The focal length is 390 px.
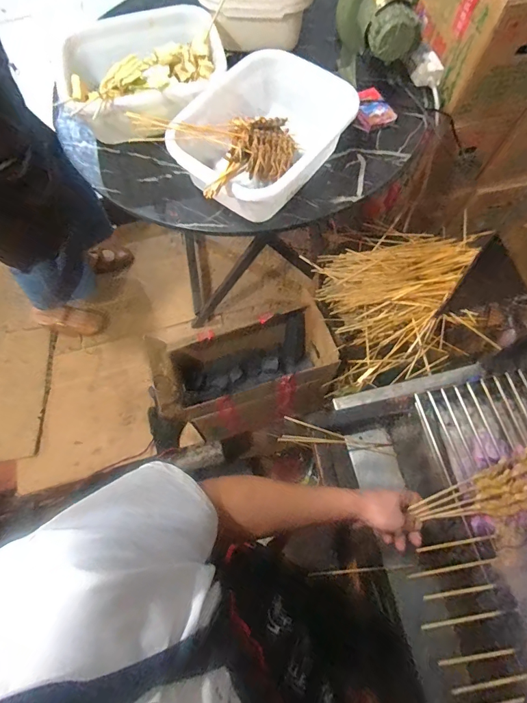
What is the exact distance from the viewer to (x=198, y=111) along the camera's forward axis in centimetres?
68.8

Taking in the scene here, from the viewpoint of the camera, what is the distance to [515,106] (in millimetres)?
1024

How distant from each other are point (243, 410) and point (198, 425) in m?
0.126

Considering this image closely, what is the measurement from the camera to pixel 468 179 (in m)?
1.229

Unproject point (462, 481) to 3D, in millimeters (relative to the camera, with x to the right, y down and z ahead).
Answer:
(319, 208, 632)

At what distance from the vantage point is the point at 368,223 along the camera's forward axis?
113.2 centimetres

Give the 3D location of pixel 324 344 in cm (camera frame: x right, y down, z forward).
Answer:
(16.4, -1.7, 105.1)

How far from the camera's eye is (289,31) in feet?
2.666

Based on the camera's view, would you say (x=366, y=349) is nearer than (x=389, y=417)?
No

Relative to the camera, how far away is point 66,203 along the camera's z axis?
1.036 meters

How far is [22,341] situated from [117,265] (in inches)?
16.53

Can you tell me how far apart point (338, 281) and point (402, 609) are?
762mm

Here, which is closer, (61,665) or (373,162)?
(61,665)

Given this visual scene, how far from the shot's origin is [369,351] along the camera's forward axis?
3.405ft

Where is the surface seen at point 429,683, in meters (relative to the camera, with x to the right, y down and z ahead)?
(0.309, 0.617, 0.732)

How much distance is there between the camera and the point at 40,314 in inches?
53.77

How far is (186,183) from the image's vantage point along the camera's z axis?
0.724m

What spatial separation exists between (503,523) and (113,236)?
1.459 metres

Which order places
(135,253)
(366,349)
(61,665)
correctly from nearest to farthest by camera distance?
(61,665) → (366,349) → (135,253)

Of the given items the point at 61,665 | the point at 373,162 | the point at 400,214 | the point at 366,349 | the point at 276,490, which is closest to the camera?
the point at 61,665

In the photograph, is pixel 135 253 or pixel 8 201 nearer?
pixel 8 201

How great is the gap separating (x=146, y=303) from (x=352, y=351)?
70.7cm

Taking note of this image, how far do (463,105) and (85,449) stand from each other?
1.388m
